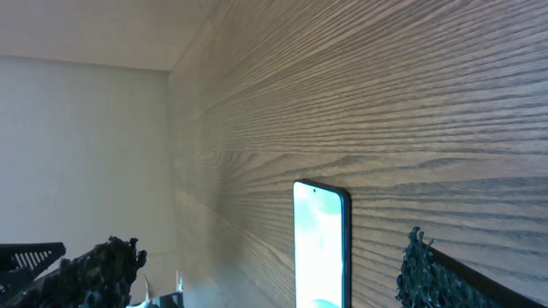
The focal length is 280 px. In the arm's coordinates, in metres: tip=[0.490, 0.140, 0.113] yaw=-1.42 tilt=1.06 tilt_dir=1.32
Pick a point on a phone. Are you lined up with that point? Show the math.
Phone: pixel (320, 199)
Where the gripper would land if lowered vertically: (455, 205)
Gap right in the picture ~ -0.107 m
Gap up in the picture ~ -0.019 m, after correcting for the viewing angle (in raw pixels, the point is above the landing spot)
Picture right, in the arm's axes = (cos(yaw), sin(yaw)) = (cos(-1.42), sin(-1.42)) = (0.150, -0.989)
Picture up, in the arm's axes = (-sin(yaw), cos(yaw)) = (0.989, 0.150)
Move = gap right * picture right + gap up * picture up = -0.107 * (0.150, -0.989) + (-0.019) * (0.989, 0.150) = (-0.035, 0.103) m
New position = tip + move = (0.490, 0.140) + (-0.035, 0.103) = (0.455, 0.243) m
Length of the move = sqrt((-0.035)**2 + 0.103**2) = 0.109 m
Lined up (within 0.02 m)? 0.109 >= 0.02, so no
